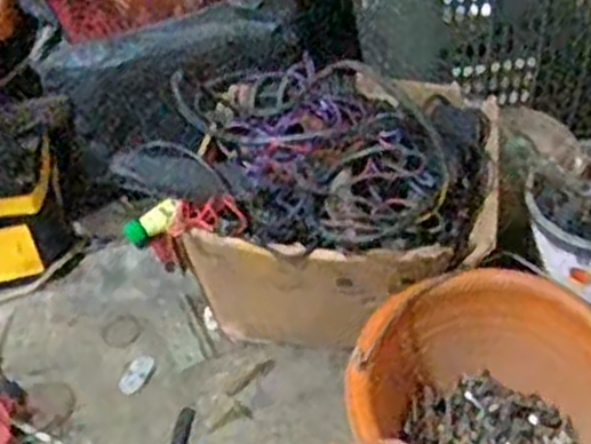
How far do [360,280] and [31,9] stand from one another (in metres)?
0.543

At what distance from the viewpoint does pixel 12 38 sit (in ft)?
3.646

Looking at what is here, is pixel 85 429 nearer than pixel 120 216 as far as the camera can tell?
Yes

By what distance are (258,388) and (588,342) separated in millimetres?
353

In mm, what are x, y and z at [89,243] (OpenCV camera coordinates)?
(-255, 26, 1149)

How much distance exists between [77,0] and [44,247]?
0.988 feet

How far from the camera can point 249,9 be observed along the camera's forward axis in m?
1.071

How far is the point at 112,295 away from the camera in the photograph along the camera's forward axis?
112.2cm

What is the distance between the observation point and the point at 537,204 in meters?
0.905

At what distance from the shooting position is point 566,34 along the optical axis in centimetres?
106.5

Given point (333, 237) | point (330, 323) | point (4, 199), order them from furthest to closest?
1. point (4, 199)
2. point (330, 323)
3. point (333, 237)

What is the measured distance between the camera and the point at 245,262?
90.0 cm

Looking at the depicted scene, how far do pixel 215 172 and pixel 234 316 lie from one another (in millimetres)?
183

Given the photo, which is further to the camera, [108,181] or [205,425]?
[108,181]

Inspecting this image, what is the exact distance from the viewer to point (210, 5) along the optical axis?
107.6cm

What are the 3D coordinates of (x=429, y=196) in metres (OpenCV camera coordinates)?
(0.129, -0.025, 0.860)

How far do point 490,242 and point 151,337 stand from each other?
42.2 centimetres

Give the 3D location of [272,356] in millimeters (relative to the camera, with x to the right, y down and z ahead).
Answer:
(-25, 149, 1012)

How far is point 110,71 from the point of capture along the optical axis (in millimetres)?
1075

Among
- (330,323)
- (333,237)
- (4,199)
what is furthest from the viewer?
(4,199)

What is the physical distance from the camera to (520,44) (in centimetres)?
108.0

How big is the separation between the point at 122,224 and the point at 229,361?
0.827ft
